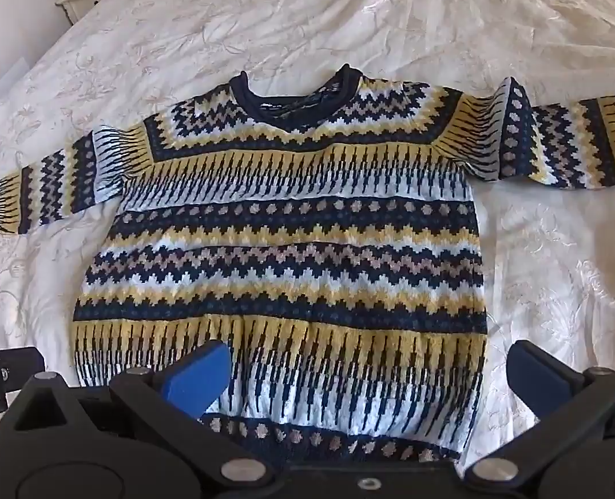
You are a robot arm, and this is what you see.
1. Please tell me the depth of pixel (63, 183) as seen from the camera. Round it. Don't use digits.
Fifty-two centimetres
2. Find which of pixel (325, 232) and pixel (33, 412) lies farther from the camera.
Pixel (325, 232)
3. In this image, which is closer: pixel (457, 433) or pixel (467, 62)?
Pixel (457, 433)
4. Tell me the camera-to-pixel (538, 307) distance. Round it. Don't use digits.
Thirty-one centimetres
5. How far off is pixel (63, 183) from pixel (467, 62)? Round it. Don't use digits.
Fifty-eight centimetres
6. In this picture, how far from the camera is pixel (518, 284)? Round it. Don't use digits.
Thirty-two centimetres
